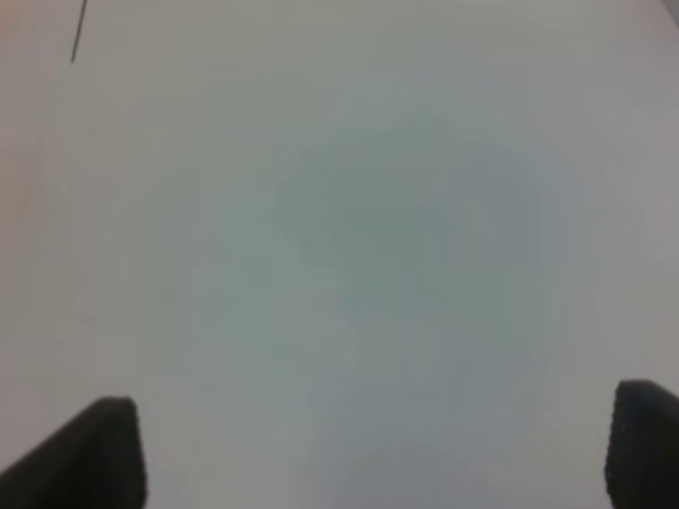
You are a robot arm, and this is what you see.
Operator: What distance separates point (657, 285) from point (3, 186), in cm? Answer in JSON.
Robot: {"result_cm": 42.6}
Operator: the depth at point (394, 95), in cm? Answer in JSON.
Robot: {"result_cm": 51.5}
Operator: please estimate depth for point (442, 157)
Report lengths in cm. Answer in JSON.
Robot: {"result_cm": 47.7}
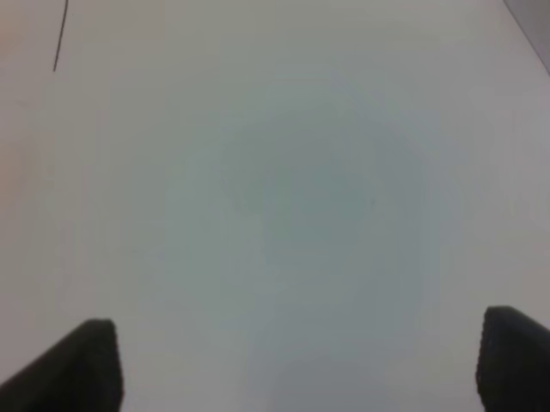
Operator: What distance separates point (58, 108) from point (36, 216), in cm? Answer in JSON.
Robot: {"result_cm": 12.7}
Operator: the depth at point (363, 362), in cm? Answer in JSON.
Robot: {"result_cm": 35.5}
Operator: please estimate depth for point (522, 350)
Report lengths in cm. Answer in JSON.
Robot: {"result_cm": 9.9}
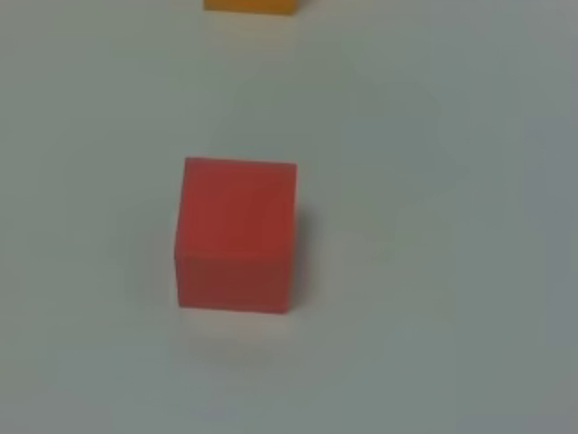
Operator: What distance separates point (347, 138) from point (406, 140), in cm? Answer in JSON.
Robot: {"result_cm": 2.4}
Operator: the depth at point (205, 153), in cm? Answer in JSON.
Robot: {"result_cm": 43.9}
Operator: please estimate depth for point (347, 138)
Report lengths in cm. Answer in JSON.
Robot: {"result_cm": 44.7}
